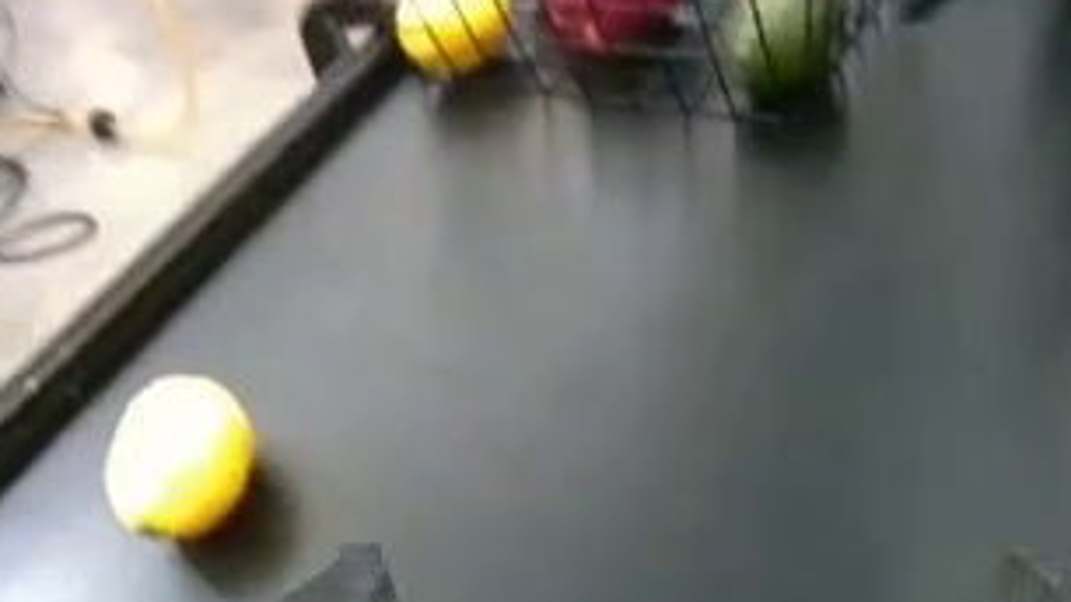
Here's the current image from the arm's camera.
The distance from the camera to the basket @ (x=642, y=33) is 61.5 centimetres.
From the image, the width of the yellow lemon @ (x=183, y=442) is estimated at 5.3 centimetres.
In camera coordinates, the yellow lemon @ (x=183, y=442) has a depth of 42.2 centimetres.
